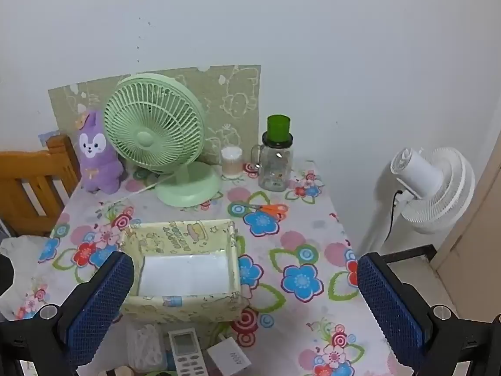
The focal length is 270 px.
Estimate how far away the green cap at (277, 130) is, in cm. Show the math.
Real size ≈ 6.3 cm
Endpoints: (277, 142), (278, 114)
Size in pixels = √((278 - 277)² + (142 - 114)²) = 28 px
Distance = focal length · real size / size in pixels = 270 · 6.3 / 28 = 60.8 cm
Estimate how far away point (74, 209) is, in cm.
61.6
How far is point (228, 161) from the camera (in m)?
0.688
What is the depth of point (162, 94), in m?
0.431
